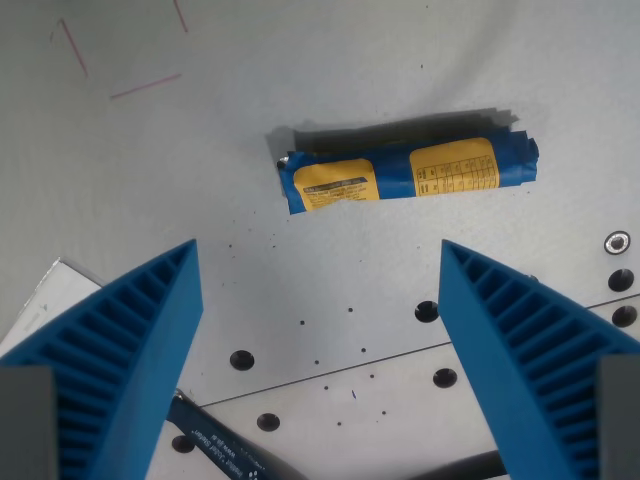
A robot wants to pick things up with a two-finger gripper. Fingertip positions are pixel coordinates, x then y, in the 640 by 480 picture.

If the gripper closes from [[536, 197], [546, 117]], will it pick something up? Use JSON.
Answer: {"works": false, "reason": "slips"}

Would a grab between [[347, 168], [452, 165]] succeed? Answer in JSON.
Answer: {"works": false, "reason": "too_narrow"}

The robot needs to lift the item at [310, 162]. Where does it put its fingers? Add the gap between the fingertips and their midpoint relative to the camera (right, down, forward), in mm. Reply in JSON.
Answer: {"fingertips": [[400, 126], [407, 205]], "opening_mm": 52, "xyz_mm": [51, -50, 382]}

